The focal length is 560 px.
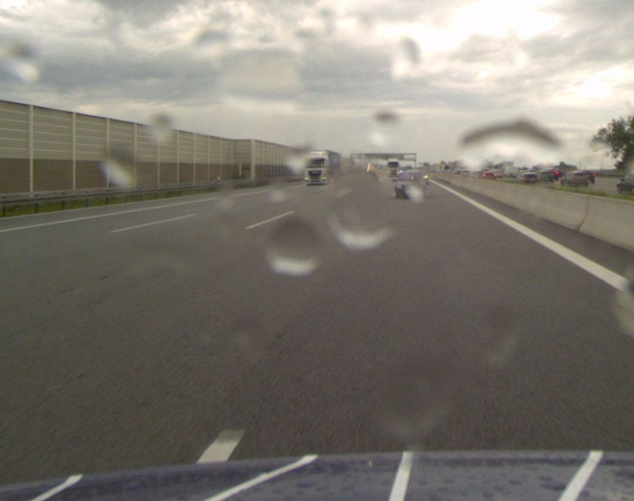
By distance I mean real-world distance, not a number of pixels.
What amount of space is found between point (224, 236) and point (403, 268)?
699 cm

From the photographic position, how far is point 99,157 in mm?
40663

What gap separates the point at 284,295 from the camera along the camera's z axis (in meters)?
7.80

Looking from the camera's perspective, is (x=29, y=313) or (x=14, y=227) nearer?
(x=29, y=313)

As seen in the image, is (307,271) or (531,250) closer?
(307,271)

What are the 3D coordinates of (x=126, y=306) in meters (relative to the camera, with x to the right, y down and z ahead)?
(-2.32, 0.65, 7.78)

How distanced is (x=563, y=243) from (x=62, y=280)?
9.09 meters

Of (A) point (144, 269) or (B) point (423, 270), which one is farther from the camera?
(A) point (144, 269)

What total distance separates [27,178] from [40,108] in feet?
13.9

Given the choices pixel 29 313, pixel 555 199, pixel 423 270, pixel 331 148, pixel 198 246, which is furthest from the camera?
pixel 331 148

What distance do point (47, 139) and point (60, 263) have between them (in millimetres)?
26604

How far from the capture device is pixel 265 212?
22.5m

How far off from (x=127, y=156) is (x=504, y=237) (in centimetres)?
3758

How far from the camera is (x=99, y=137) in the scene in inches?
1593

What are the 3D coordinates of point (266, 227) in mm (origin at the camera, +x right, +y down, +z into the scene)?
(-1303, -745, 16914)

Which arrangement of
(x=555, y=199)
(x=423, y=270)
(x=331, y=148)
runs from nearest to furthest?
(x=423, y=270) < (x=555, y=199) < (x=331, y=148)

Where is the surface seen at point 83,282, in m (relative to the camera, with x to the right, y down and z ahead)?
(-3.52, 0.43, 9.65)

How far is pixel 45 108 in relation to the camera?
34.8 metres

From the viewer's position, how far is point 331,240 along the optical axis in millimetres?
13218

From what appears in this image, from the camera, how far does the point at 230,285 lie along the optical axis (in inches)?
343

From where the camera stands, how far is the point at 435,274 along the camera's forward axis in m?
8.45

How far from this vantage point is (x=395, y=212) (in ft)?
67.3

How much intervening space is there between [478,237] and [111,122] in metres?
35.6
